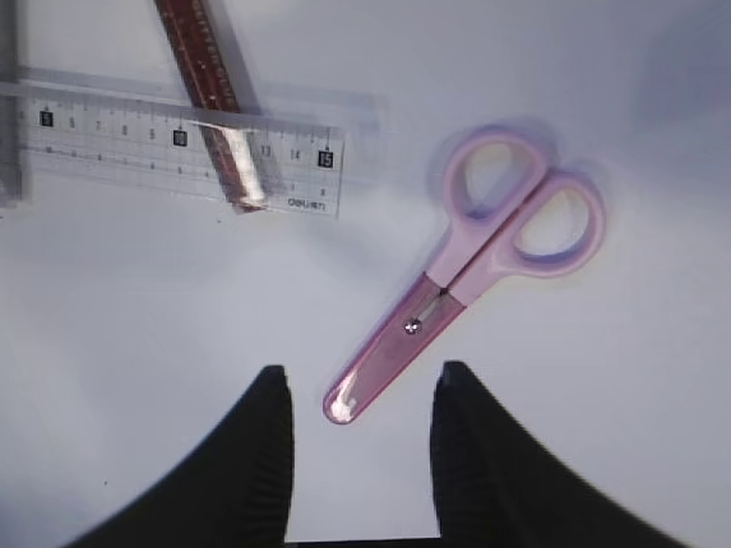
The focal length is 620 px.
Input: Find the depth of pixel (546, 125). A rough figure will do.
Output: Around 7 inches.
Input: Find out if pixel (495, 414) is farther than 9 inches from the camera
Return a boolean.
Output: False
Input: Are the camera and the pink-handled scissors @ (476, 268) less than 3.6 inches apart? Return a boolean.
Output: False
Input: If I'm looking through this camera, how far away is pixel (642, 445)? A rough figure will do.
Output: Around 8 inches.
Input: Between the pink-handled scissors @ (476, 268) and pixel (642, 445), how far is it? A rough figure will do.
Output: Around 3 inches.
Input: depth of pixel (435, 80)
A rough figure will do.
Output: Around 8 inches.
